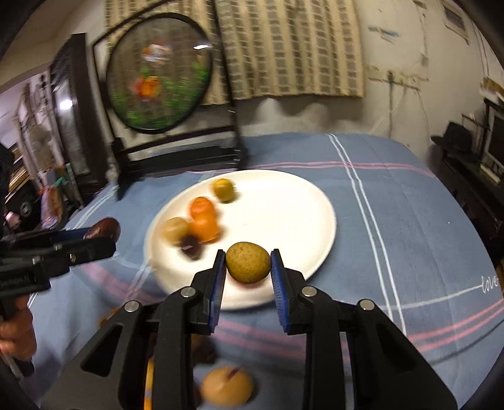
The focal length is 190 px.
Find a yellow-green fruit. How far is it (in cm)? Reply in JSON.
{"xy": [247, 261], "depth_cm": 10.8}
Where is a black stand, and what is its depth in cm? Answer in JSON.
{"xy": [216, 157], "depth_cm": 42.2}
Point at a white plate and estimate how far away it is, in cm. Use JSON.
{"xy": [279, 209], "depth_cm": 28.9}
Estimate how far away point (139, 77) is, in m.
0.314
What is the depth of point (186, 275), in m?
0.216
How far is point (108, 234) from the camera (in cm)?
12.3
